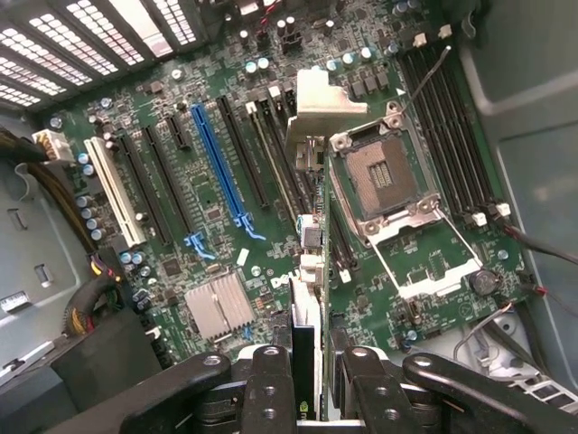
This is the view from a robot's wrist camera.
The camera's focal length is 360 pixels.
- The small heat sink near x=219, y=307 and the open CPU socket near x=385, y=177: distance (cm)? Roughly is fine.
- 17 cm
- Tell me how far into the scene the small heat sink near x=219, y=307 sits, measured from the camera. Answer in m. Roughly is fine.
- 0.28 m
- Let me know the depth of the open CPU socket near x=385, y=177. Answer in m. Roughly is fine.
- 0.28 m
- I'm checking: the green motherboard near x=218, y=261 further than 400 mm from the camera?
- Nope
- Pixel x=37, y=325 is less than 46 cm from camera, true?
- Yep
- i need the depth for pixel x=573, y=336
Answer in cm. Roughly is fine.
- 28 cm
